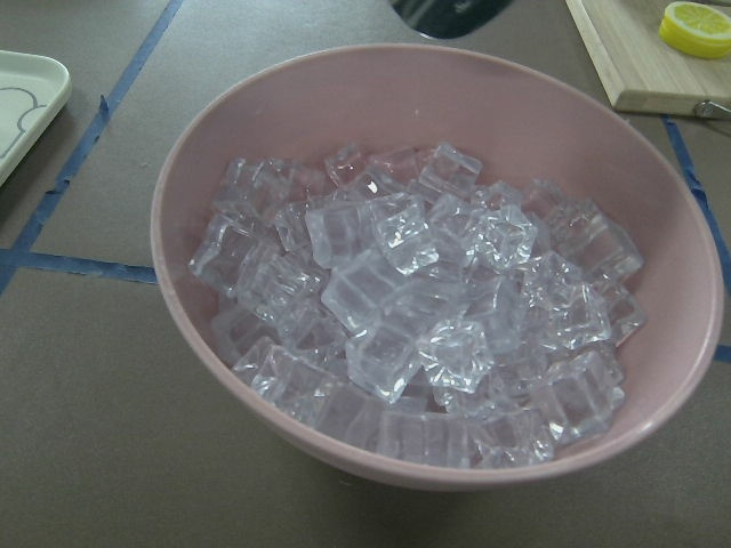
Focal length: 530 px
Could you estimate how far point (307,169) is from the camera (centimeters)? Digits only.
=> 25.1
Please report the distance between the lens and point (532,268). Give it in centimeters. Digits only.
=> 22.3
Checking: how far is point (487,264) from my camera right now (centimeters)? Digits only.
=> 22.2
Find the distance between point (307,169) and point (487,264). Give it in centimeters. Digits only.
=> 9.5
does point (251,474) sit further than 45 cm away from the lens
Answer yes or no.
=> no
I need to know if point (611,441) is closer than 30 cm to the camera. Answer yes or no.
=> yes
